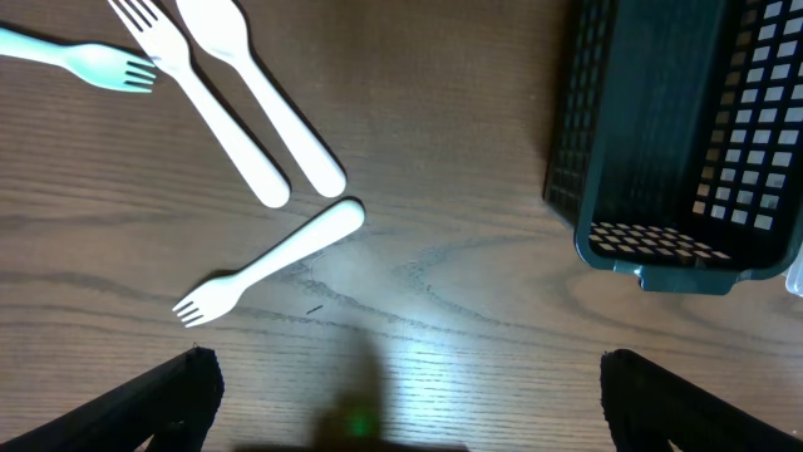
Tell me whether the black basket near <673, 183> needs to go down or up in the image to reach the white fork near <213, 299>.
[A] down
[B] up
[A]
Which horizontal direction does the white fork near <213, 299> take toward the black basket near <673, 183> in this image, right or left?
[A] left
[B] right
[B]
